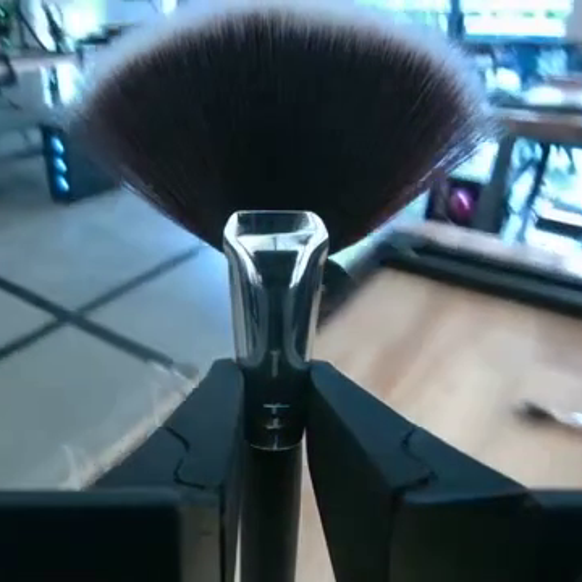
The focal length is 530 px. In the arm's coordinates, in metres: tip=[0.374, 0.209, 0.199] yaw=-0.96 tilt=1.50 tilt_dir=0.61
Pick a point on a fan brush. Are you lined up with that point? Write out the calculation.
Fan brush: pixel (277, 146)
Where the gripper would land if lowered straight down: (276, 387)
Error right in the picture ≈ 0.001 m
Error up in the picture ≈ 0.008 m
Picture right, in the arm's axes = (cos(yaw), sin(yaw)) = (cos(-0.96), sin(-0.96)) = (0.574, -0.819)
Picture up, in the arm's axes = (-sin(yaw), cos(yaw)) = (0.819, 0.574)
Move = error right × picture right + error up × picture up = 0.001 × (0.574, -0.819) + 0.008 × (0.819, 0.574) = (0.007, 0.004) m
New position = tip + move = (0.374, 0.209) + (0.007, 0.004) = (0.381, 0.213) m
Length of the move = √(0.007² + 0.004²) = 0.008 m
Lined up (within 0.02 m)? 0.008 < 0.02, so yes
